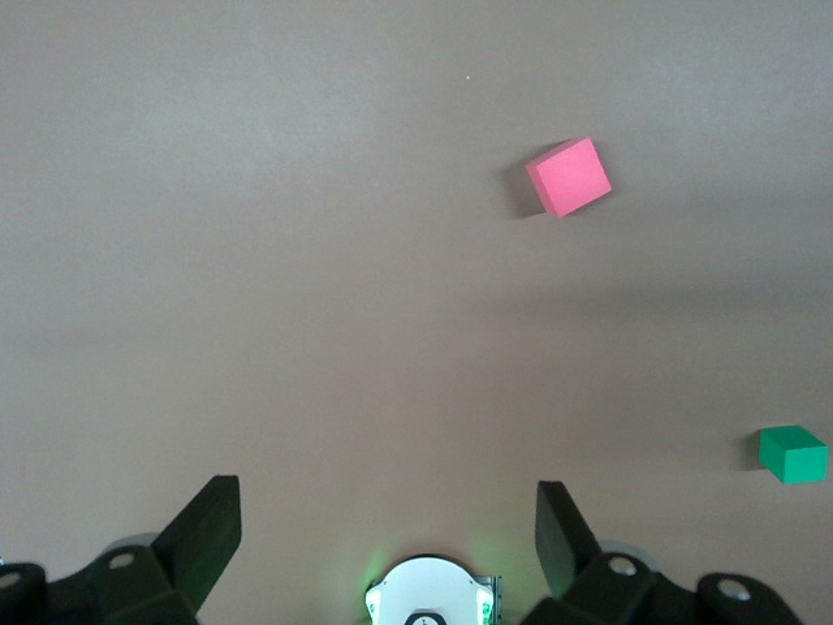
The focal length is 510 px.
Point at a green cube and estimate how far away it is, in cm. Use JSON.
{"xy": [793, 453], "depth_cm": 61.0}
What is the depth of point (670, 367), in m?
0.630
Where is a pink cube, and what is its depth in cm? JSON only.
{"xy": [569, 176], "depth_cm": 50.7}
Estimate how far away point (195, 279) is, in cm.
61.4
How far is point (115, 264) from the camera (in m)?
0.611
